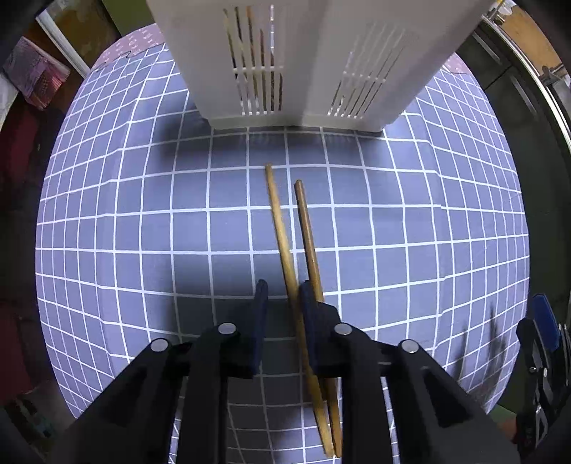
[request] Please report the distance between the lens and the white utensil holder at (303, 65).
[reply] The white utensil holder at (303, 65) sits about 8.1 cm away.
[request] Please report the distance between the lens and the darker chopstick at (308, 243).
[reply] The darker chopstick at (308, 243) sits about 13.1 cm away.
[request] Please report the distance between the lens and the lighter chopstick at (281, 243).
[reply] The lighter chopstick at (281, 243) sits about 13.1 cm away.
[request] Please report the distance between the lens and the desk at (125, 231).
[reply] The desk at (125, 231) sits about 12.9 cm away.
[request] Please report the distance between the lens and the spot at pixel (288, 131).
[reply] The spot at pixel (288, 131) sits about 14.1 cm away.
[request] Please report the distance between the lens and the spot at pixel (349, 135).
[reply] The spot at pixel (349, 135) sits about 14.3 cm away.
